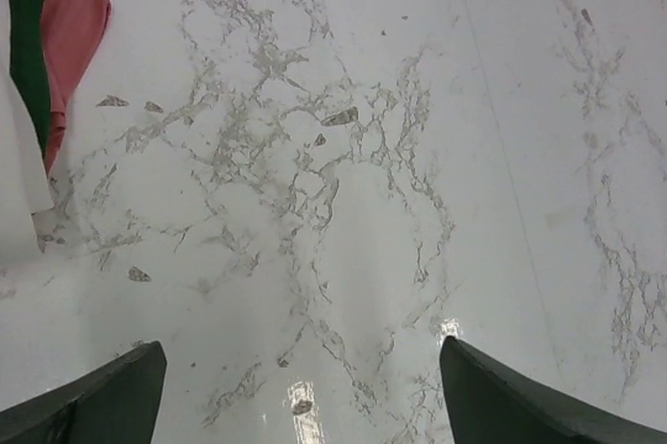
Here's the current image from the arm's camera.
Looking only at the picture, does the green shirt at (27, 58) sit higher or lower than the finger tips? Higher.
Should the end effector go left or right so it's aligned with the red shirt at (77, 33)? Left.
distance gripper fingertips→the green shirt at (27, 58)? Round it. 19 cm.
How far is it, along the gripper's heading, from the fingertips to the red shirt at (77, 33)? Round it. 17 cm.
